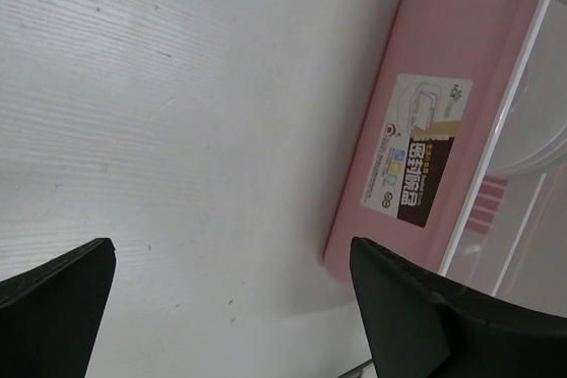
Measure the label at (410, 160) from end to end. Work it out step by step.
Real size ~ 14.8 cm
Opposite edges: (393, 217), (436, 77)
Size in the image = sqrt((436 - 393)**2 + (217 - 77)**2) = 146 px
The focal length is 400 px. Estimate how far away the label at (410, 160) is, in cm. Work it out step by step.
Depth = focal length * real size / size in the image = 400 * 14.8 / 146 = 40.5 cm
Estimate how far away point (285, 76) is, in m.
0.354
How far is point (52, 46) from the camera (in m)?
0.222
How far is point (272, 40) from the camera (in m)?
0.331
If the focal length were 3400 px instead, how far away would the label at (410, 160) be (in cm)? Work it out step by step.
Depth = focal length * real size / size in the image = 3400 * 14.8 / 146 = 344.7 cm
